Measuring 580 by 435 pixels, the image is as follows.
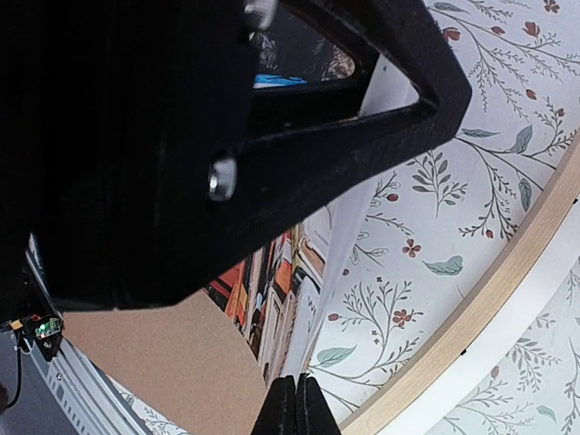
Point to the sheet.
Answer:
(286, 283)

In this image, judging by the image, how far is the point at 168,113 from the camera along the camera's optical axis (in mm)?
32

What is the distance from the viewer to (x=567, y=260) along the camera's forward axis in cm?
17.1

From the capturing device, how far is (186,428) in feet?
0.907

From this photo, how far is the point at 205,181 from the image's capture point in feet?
0.132

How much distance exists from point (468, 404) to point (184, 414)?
0.249m

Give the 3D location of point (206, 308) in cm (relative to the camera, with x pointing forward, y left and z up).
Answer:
(27.8, 7.1, -7.8)

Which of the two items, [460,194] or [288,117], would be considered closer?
[288,117]

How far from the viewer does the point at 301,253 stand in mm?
105

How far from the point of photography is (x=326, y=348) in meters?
0.242

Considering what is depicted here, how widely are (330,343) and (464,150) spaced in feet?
0.564

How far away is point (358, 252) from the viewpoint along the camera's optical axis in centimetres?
24.2

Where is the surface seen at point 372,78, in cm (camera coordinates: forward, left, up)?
(8.4, -2.2, 3.7)

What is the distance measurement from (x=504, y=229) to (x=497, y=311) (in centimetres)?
5.9

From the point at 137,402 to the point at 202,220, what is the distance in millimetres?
360

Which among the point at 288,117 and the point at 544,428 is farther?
the point at 544,428

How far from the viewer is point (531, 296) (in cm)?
17.8
